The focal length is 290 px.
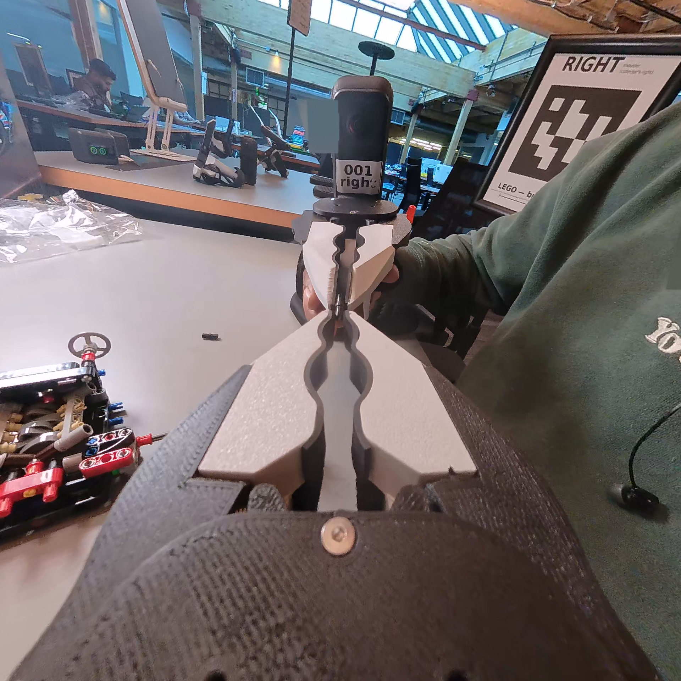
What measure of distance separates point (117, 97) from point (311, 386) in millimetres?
4984

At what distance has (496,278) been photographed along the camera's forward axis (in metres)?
0.382

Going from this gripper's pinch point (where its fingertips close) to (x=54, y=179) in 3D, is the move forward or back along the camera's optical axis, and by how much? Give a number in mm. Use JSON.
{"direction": "forward", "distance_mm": 390}

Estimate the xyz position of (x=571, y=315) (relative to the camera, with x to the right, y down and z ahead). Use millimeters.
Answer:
(181, -20, 224)

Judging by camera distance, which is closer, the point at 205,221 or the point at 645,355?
the point at 645,355

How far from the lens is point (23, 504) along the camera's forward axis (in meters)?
0.150

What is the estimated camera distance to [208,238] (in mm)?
574

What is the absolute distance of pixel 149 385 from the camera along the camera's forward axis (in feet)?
0.805

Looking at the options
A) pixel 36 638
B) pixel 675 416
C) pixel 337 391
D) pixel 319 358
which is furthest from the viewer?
pixel 337 391

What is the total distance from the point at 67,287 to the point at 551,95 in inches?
34.45

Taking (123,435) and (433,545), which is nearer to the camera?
(433,545)

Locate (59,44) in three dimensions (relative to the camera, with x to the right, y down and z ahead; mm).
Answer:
(-3336, -3513, 3387)

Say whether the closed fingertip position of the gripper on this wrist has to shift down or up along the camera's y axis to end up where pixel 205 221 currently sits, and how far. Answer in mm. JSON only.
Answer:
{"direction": "up", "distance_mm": 251}

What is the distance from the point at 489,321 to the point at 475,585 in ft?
4.994

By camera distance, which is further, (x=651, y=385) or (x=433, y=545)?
(x=651, y=385)

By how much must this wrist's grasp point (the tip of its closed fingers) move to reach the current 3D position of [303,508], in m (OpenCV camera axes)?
(-0.024, 0.124, 0.033)

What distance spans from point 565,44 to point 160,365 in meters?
0.859

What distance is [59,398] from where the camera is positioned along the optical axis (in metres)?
0.186

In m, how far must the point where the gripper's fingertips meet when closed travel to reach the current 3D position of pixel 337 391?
0.146

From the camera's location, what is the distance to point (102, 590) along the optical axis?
0.153ft

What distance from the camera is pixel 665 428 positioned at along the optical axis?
0.157 m

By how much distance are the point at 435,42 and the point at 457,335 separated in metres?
6.574

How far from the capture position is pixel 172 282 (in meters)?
0.399

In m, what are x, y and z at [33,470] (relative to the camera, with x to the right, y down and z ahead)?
(-0.164, 0.069, 0.152)

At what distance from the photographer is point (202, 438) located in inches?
2.81

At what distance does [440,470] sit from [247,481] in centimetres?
4.3

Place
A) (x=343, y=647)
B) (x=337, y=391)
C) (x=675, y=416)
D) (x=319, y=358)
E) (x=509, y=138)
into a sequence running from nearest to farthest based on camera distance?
1. (x=343, y=647)
2. (x=319, y=358)
3. (x=675, y=416)
4. (x=337, y=391)
5. (x=509, y=138)
